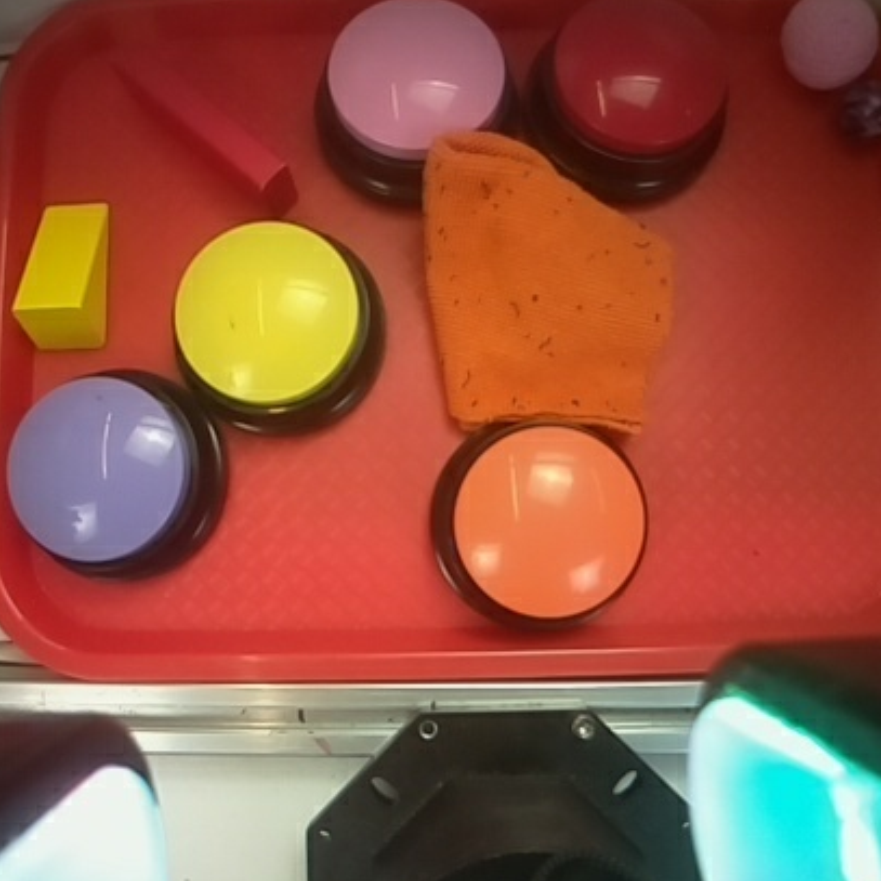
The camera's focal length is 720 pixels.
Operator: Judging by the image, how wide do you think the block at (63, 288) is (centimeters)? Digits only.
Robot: 3.4
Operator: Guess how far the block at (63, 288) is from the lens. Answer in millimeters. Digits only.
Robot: 289
